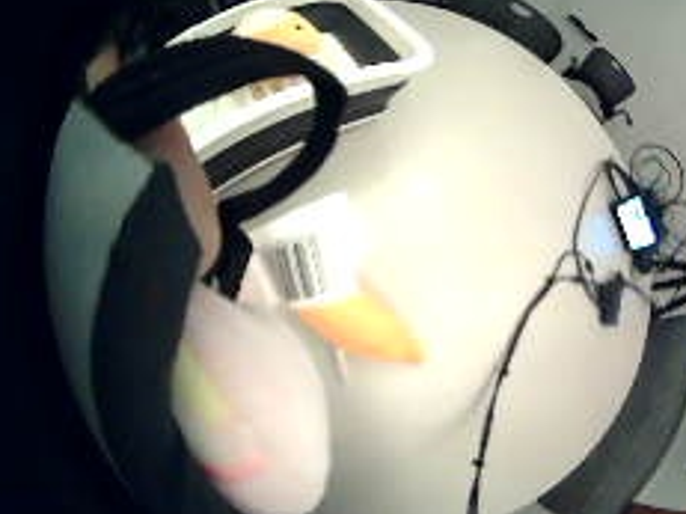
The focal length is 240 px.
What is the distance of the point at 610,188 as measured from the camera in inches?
11.84

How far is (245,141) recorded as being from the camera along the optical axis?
0.23 metres

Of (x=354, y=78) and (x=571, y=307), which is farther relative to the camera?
(x=571, y=307)

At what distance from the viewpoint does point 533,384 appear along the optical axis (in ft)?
0.80

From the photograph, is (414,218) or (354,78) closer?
(354,78)

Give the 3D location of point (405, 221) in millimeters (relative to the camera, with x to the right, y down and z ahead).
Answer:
(78, -45, 298)

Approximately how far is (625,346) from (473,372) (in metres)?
0.38

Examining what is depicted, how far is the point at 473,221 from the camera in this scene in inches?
11.61

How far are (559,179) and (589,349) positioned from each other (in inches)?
12.97

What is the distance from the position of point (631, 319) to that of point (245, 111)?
28.13 inches

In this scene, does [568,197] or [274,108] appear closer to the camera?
[274,108]

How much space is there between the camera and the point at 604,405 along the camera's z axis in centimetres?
21.0

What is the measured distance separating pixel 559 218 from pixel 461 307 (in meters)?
0.25

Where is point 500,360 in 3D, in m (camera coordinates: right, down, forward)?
(0.190, 0.146, 0.255)

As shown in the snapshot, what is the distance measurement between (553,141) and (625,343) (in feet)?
1.56

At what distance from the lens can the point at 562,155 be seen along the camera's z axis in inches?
12.52

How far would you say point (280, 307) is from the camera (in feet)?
0.91

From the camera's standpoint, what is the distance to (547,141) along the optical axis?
32.6cm

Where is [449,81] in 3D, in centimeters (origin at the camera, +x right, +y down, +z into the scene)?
(18.4, -34.3, 35.6)

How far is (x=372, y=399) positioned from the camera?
0.26 metres

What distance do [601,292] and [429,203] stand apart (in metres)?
0.36
